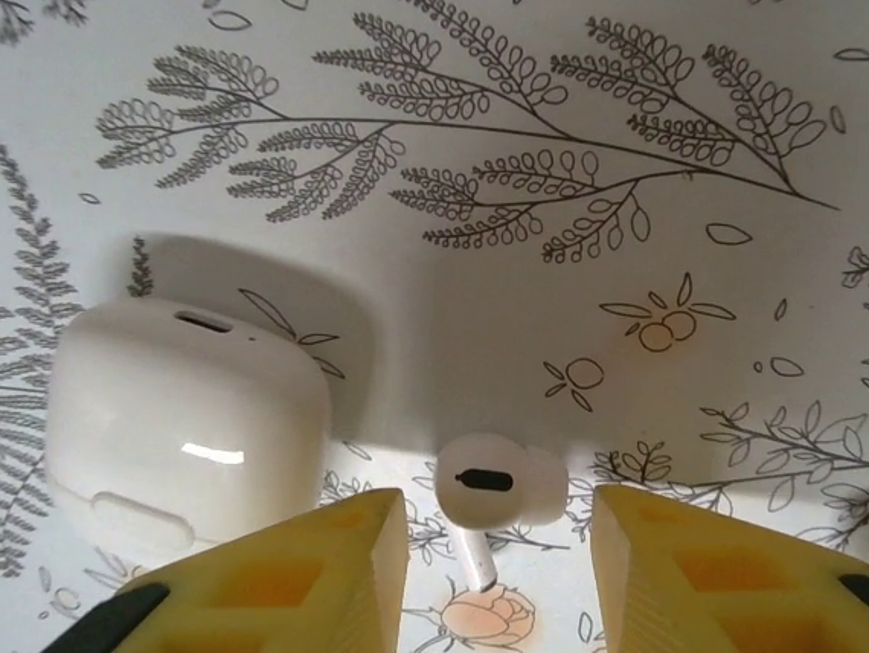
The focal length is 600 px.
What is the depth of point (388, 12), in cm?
8.2
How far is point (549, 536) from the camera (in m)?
0.109
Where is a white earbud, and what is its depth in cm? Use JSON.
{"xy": [496, 484], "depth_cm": 9.6}
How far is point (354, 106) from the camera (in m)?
0.087
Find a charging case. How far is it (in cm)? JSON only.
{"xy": [188, 415], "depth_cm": 8.6}
